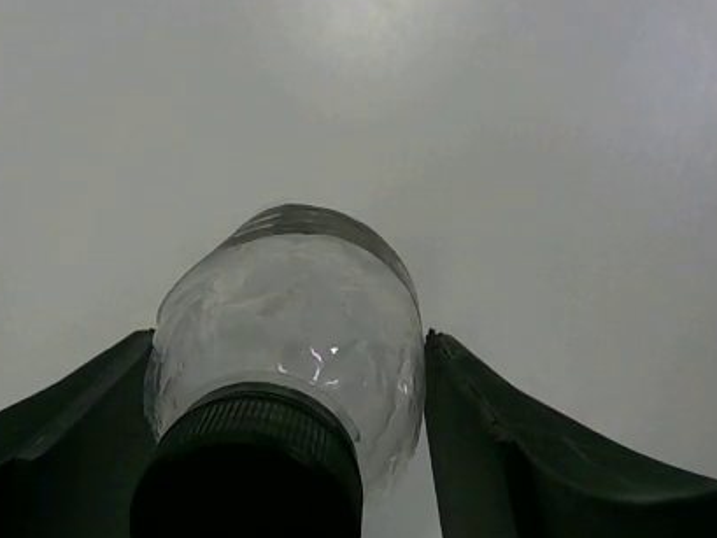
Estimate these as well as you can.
(1) Is the gap between the camera and point (616, 169) smaller than 20cm?
Solution: No.
(2) What's the z-distance of point (475, 509) from the camera (centimetres)? Digits only.
Solution: 10.4
(3) How far off is point (393, 204) from whoever took this picture (centimetres)? Digits only.
Solution: 26.4
(4) Range to point (646, 11) (centimetres)? Digits only.
Solution: 25.2
(5) camera to point (79, 297) distance pls
In centimetres, please. Digits only.
Solution: 27.1
(6) Now find how far point (393, 204) is from point (646, 11). In centimetres, please. Digits only.
Solution: 11.4
(7) I want to know how far point (626, 256) is from the camera. In centimetres, please. Digits only.
Solution: 26.7
